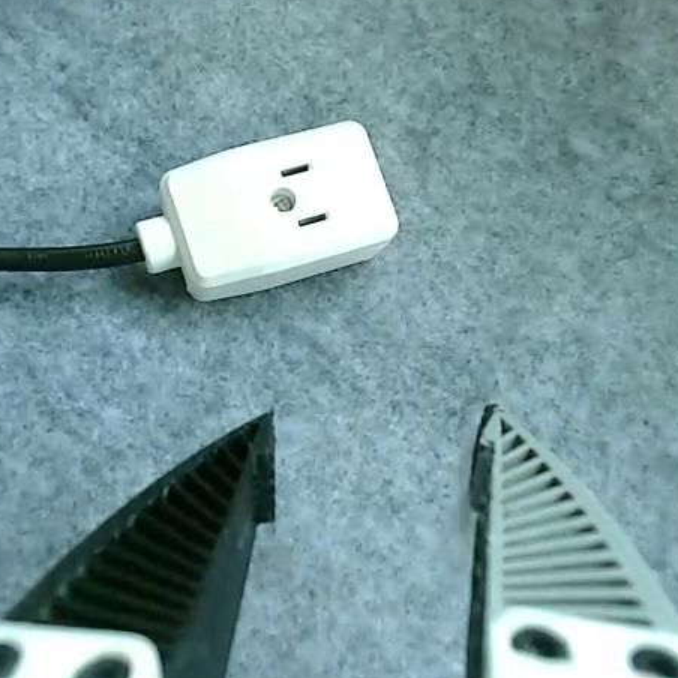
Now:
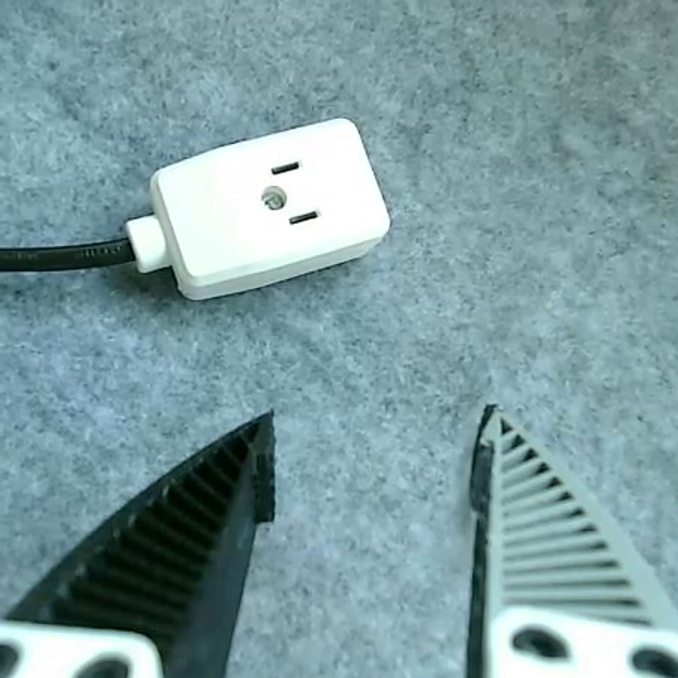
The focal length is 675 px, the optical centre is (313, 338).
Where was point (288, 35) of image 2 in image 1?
[297, 37]
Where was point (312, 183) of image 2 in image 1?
[322, 185]
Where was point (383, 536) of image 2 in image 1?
[389, 538]
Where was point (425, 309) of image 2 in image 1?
[432, 312]
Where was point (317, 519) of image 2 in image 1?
[323, 521]
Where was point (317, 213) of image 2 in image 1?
[326, 216]
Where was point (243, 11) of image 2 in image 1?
[253, 13]
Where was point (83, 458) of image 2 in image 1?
[90, 458]
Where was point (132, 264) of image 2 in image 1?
[142, 265]
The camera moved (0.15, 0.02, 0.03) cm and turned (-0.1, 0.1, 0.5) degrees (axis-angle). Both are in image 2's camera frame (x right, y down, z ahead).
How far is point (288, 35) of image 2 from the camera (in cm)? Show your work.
Same point in image 1: (297, 37)
Lens distortion: small
With the camera's turn undone = (297, 37) rotated by (0.1, -0.1, -0.5) degrees = (293, 36)
Parallax in x = 293 − 288 = 5 px, too small to triangulate
Estimated depth ≈ 18.3 cm
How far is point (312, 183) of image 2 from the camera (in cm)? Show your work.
Same point in image 1: (322, 185)
Lens distortion: small
With the camera's turn undone = (322, 185) rotated by (0.1, -0.1, -0.5) degrees = (319, 184)
Parallax in x = 319 − 312 = 7 px, too small to triangulate
Estimated depth ≈ 15.4 cm
